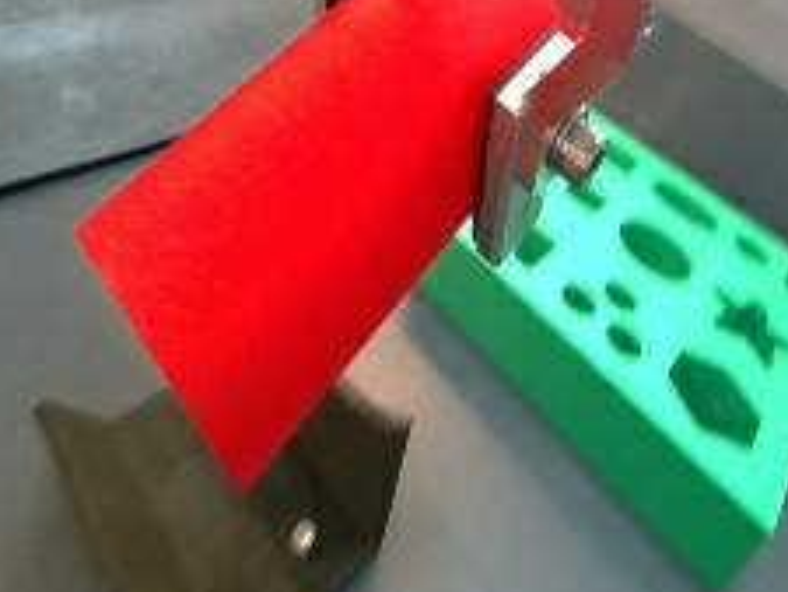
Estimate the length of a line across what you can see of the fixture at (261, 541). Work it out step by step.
Physical size ≈ 12.1 cm
Edges: (87, 549), (381, 537)
Size in the image = √((381 - 87)² + (549 - 537)²) = 294 px
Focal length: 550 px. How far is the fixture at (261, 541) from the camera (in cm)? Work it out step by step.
Distance = focal length × physical size / size in the image = 550 × 12.1 / 294 = 22.6 cm
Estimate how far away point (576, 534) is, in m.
0.292
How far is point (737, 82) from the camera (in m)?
0.491
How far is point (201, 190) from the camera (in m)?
0.108
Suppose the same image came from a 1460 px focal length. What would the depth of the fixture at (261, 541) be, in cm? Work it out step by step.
Distance = focal length × physical size / size in the image = 1460 × 12.1 / 294 = 60.1 cm
